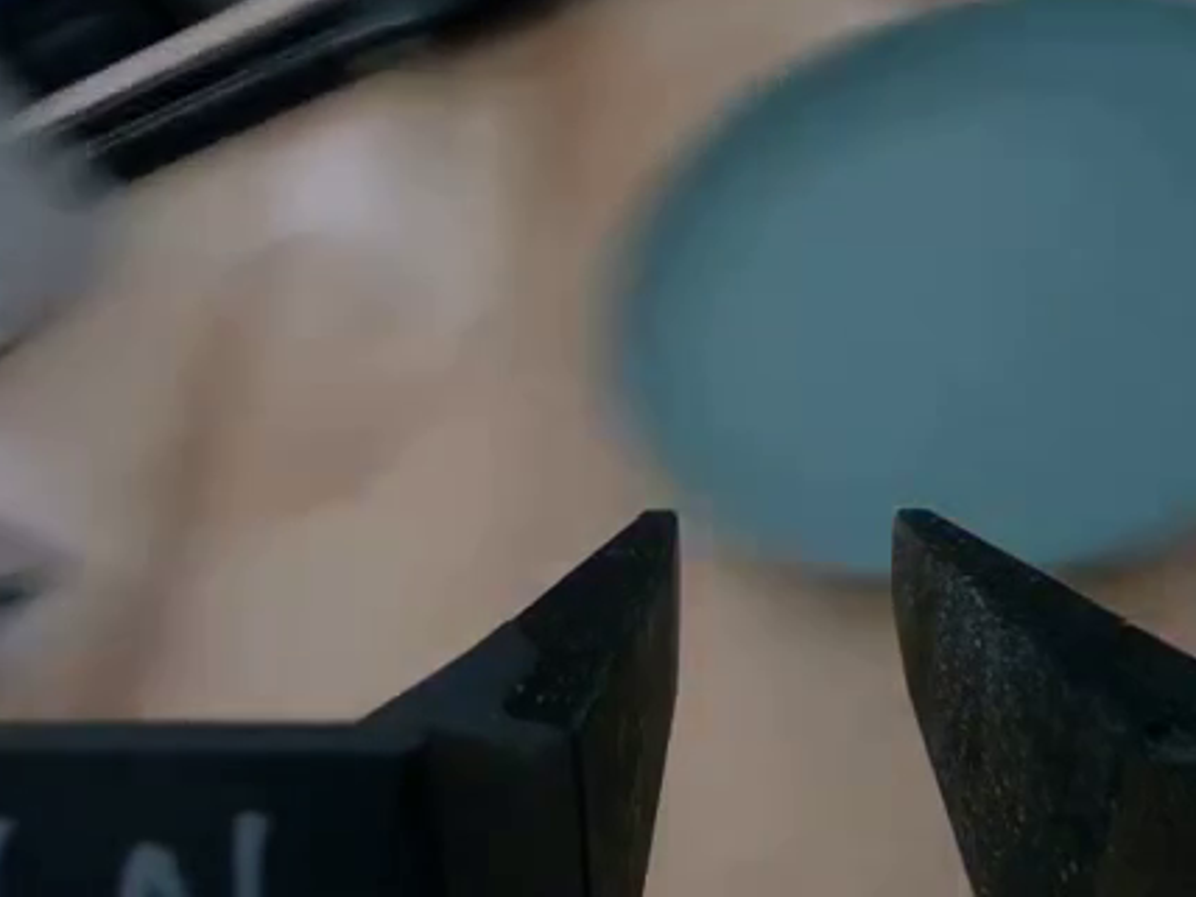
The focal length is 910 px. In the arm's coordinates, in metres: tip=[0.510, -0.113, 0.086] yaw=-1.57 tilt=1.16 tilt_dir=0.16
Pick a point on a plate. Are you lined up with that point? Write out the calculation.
Plate: at (1021, 255)
Where the gripper would land if lowered straight down: (931, 802)
Gap right in the image ~ 0.047 m
Gap up in the image ~ 0.129 m
Image right, in the arm's axes = (cos(yaw), sin(yaw)) = (cos(-1.57), sin(-1.57)) = (0.001, -1.000)
Image up, in the arm's axes = (-sin(yaw), cos(yaw)) = (1.000, 0.001)
Move = gap right * image right + gap up * image up = 0.047 * (0.001, -1.000) + 0.129 * (1.000, 0.001) = (0.129, -0.047) m
Goal = tip + move = (0.510, -0.113) + (0.129, -0.047) = (0.639, -0.160) m
Length of the move = sqrt(0.129**2 + (-0.047)**2) = 0.137 m
Lined up (within 0.02 m)? 0.137 >= 0.02, so no
